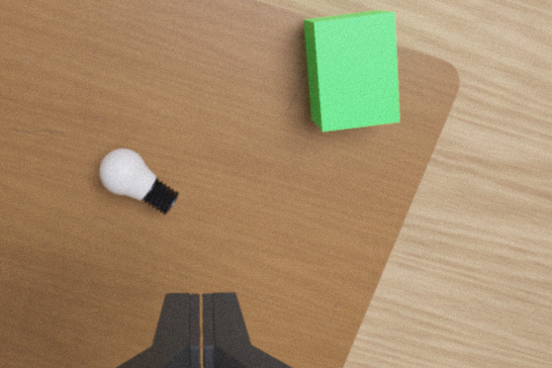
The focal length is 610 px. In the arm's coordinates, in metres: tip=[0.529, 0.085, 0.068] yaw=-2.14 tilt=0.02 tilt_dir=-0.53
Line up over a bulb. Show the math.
Bulb: at (136, 180)
Where the gripper would land: (199, 189)
Offset right in the image ~ -0.026 m
Offset up in the image ~ 0.011 m
Image right, in the arm's axes = (cos(yaw), sin(yaw)) = (cos(-2.14), sin(-2.14)) = (-0.539, -0.842)
Image up, in the arm's axes = (-sin(yaw), cos(yaw)) = (0.842, -0.539)
Move = offset right * image right + offset up * image up = -0.026 * (-0.539, -0.842) + 0.011 * (0.842, -0.539) = (0.023, 0.016) m
New position = tip + move = (0.529, 0.085) + (0.023, 0.016) = (0.552, 0.101) m
Distance to move = sqrt(0.023**2 + 0.016**2) = 0.028 m
Already lined up (within 0.02 m)? 0.028 >= 0.02, so no
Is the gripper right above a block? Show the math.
Block: at (352, 69)
Where the gripper would land: (199, 189)
Offset right in the image ~ 0.058 m
Offset up in the image ~ 0.054 m
Image right, in the arm's axes = (cos(yaw), sin(yaw)) = (cos(-2.14), sin(-2.14)) = (-0.539, -0.842)
Image up, in the arm's axes = (-sin(yaw), cos(yaw)) = (0.842, -0.539)
Move = offset right * image right + offset up * image up = 0.058 * (-0.539, -0.842) + 0.054 * (0.842, -0.539) = (0.014, -0.078) m
New position = tip + move = (0.529, 0.085) + (0.014, -0.078) = (0.543, 0.007) m
Distance to move = sqrt(0.014**2 + (-0.078)**2) = 0.079 m
Lined up (within 0.02 m)? 0.079 >= 0.02, so no
